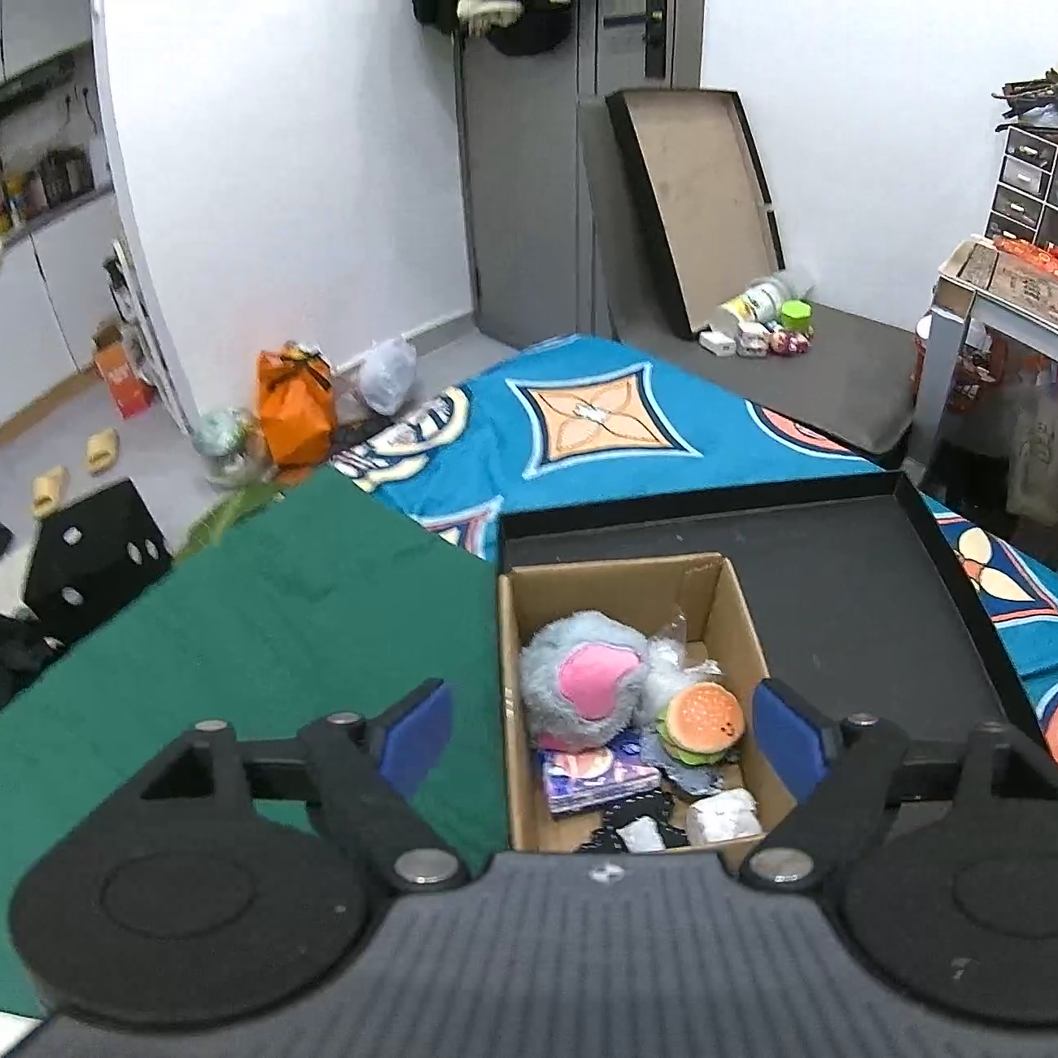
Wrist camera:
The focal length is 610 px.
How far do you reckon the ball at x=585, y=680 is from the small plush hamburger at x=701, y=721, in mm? 74 mm
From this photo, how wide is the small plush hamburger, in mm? 54 mm
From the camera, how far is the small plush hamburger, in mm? 352 mm
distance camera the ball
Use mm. 353 mm
